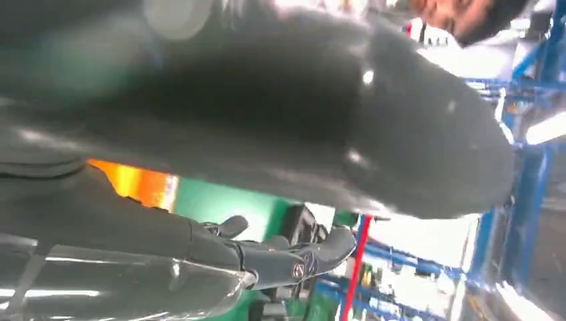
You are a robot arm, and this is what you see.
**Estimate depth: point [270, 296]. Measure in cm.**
77.0 cm or so.

